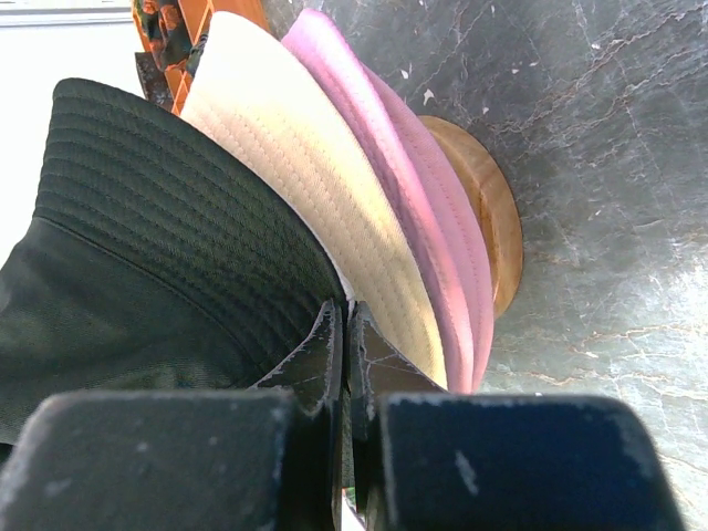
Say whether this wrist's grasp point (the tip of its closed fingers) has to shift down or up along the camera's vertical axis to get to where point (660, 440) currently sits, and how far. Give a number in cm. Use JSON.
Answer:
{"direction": "down", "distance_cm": 7.0}

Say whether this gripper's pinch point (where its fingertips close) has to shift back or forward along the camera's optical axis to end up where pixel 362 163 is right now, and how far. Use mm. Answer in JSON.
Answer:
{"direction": "back", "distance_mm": 20}

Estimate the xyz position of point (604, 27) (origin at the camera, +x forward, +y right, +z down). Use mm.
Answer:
(177, 104, -99)

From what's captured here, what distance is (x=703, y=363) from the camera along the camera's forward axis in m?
0.186

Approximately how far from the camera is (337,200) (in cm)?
14.1

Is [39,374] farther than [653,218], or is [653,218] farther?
[653,218]

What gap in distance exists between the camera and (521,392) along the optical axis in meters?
0.284

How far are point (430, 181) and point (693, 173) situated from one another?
11.0cm

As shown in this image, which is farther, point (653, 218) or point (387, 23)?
point (387, 23)

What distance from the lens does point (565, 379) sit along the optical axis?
0.822 ft

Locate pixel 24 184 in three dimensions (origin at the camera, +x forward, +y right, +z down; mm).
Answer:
(692, -533, -134)

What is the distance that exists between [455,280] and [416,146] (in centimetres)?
4.7

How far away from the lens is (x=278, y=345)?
156 mm

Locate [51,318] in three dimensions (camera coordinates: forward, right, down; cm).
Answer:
(14.7, -10.4, 1.8)

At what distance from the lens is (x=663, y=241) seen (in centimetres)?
18.4

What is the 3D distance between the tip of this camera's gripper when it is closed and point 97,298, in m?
0.088

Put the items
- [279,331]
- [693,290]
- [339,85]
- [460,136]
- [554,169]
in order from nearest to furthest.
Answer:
[339,85] → [279,331] → [693,290] → [554,169] → [460,136]

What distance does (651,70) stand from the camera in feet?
0.552

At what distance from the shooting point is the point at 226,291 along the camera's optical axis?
15.5 centimetres

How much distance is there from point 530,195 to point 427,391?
0.611ft

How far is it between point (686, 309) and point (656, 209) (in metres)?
0.045

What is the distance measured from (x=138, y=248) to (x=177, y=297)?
22 millimetres

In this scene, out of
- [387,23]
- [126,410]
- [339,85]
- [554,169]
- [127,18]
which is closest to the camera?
[126,410]

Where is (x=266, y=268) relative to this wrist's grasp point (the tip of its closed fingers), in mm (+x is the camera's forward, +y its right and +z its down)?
(3, -29, -16)

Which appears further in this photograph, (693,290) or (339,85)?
(693,290)

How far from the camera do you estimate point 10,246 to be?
68.7 centimetres

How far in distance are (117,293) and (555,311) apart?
0.712 feet
